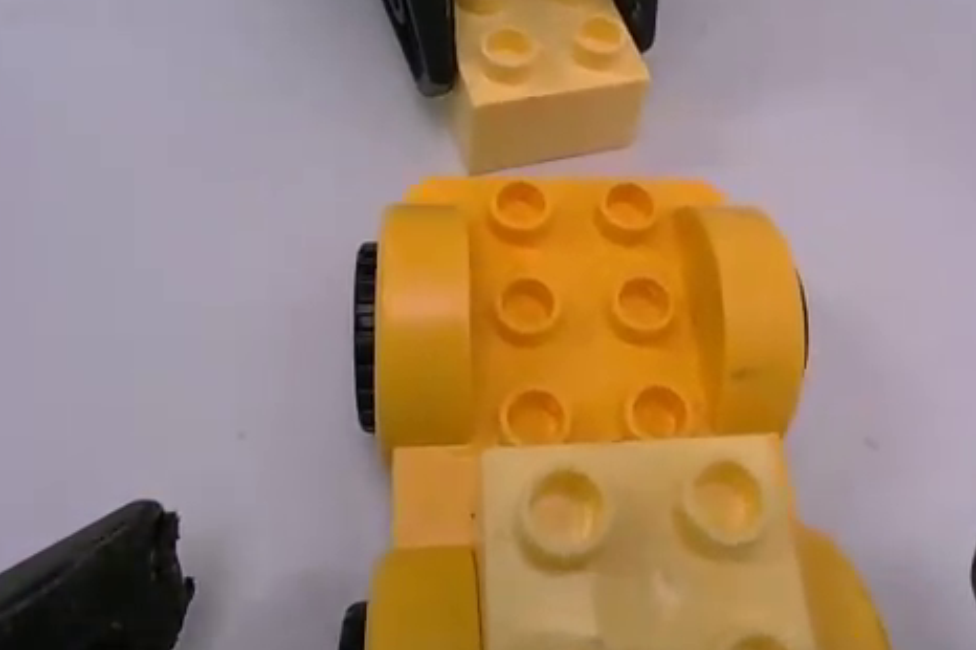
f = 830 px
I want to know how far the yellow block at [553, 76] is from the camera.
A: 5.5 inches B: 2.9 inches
A
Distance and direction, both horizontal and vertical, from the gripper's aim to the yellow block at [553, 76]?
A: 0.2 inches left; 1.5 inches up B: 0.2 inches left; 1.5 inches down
A
